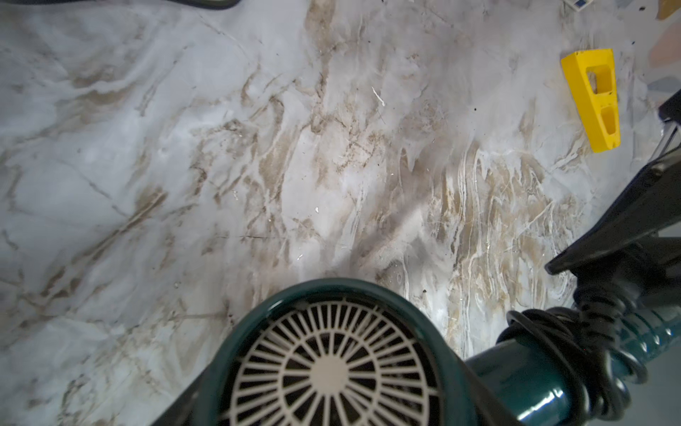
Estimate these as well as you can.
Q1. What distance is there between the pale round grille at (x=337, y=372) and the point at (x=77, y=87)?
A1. About 19.9cm, straight-line.

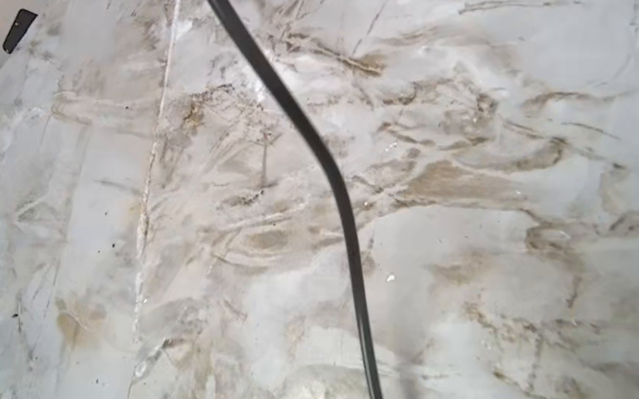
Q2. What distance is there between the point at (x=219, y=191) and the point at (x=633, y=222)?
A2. About 20.4cm, straight-line.

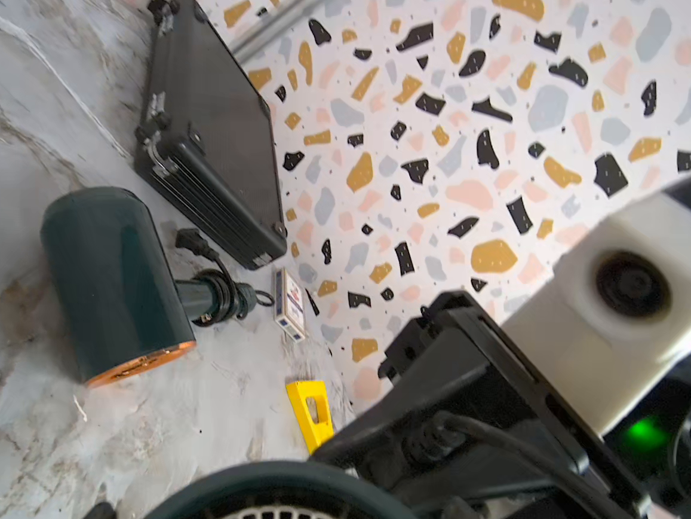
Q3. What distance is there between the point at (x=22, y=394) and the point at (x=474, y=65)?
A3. About 70.9cm, straight-line.

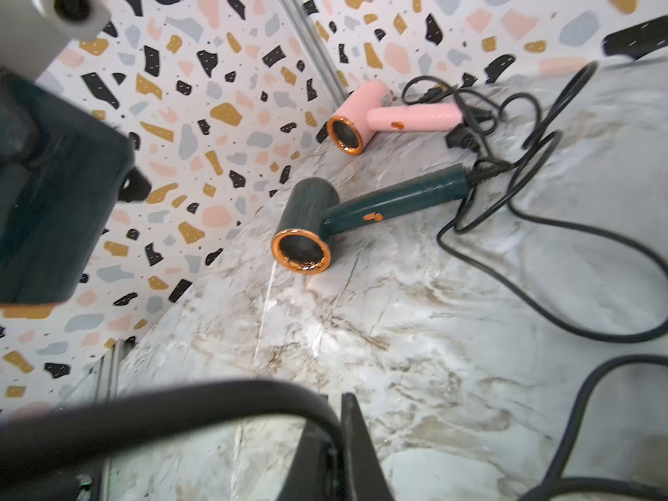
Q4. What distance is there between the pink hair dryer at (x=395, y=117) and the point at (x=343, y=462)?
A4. About 44.0cm, straight-line.

